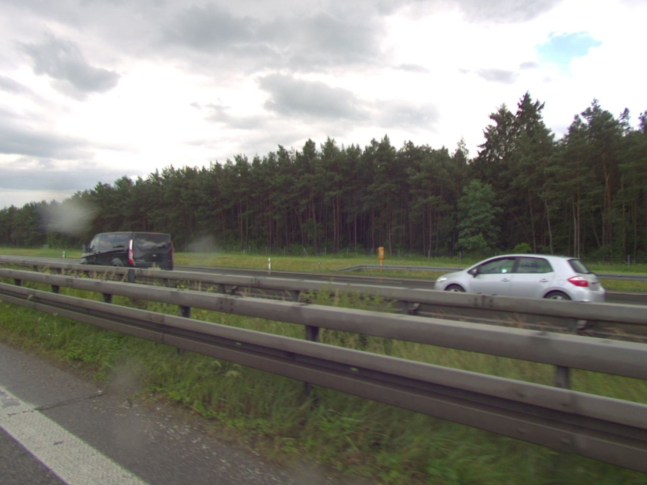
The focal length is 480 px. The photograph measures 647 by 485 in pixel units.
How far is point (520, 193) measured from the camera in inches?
2106

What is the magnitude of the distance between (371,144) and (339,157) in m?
4.52

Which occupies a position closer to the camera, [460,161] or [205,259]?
[205,259]

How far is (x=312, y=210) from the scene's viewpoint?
6555 centimetres

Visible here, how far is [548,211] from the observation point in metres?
53.3

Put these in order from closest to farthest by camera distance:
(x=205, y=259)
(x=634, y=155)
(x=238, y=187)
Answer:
1. (x=205, y=259)
2. (x=634, y=155)
3. (x=238, y=187)

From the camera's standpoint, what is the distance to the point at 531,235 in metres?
54.5

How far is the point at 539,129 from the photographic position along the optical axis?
5188cm

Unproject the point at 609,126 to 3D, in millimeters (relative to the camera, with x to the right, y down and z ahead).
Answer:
(25521, -10023, 42490)

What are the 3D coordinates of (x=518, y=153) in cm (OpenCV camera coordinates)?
(2117, -940, 5182)

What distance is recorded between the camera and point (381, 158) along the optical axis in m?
55.7

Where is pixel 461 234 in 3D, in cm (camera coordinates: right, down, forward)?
(1451, -80, 5043)

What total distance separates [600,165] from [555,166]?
4038mm

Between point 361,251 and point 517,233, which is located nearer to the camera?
point 517,233

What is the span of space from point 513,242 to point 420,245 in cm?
1014

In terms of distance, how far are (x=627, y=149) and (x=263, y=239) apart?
52.7 m

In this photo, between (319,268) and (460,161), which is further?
(460,161)

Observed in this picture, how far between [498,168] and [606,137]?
15.5 metres

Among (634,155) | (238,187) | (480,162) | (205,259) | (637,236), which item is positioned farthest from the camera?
(238,187)

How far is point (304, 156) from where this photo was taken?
220 ft

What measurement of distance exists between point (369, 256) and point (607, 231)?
85.3ft

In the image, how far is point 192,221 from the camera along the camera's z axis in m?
79.7

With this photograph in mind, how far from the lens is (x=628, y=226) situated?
3996 centimetres
